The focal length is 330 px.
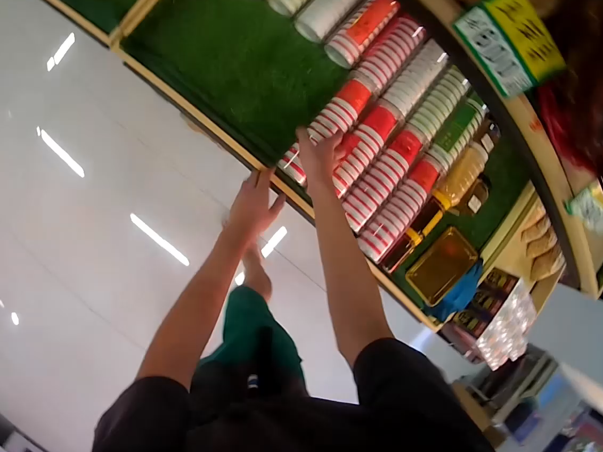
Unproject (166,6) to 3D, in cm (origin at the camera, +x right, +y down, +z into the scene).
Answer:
(-29.9, -53.1, 61.0)

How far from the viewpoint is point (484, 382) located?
2.077m

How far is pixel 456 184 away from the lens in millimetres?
781

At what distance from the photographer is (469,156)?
0.768 meters

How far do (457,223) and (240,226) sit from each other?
67.0 centimetres

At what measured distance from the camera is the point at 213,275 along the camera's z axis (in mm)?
476

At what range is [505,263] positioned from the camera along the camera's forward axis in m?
1.108

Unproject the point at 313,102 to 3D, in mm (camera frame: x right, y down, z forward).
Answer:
(38, -292, 750)

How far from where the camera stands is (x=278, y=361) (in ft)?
2.068

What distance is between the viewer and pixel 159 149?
5.952ft

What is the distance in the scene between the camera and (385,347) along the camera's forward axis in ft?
1.266

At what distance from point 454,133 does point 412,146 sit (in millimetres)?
129

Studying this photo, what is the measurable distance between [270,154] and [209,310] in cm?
41.8

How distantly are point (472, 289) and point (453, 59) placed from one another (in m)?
0.700

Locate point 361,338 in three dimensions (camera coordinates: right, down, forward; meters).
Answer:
(0.089, 0.156, 0.437)

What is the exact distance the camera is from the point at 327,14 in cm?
62.9
